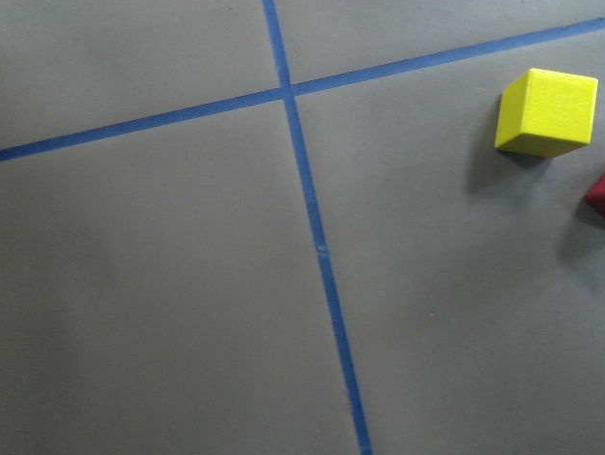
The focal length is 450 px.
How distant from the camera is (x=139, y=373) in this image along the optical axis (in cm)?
37.2

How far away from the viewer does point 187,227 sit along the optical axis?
374mm

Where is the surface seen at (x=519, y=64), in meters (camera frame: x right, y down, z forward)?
(0.178, -0.134, 0.370)

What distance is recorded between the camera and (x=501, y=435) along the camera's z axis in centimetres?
36.3

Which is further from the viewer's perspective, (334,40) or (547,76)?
(334,40)

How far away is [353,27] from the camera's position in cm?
37.4

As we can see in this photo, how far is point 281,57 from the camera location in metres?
0.38

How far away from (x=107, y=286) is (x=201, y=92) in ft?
0.59

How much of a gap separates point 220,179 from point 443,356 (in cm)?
23.3

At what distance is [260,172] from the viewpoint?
1.225 feet

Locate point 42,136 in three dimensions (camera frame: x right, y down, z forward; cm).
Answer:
(-22.0, -7.6, 37.9)

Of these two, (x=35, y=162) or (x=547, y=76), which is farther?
(x=35, y=162)

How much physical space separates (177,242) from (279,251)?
8.6 centimetres

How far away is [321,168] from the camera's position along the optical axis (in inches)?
14.65

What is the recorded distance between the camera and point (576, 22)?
0.37 m

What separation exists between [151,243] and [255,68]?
170 mm
